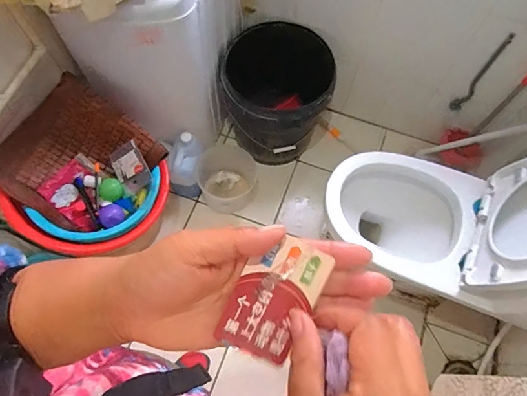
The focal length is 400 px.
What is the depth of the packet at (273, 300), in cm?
25.6
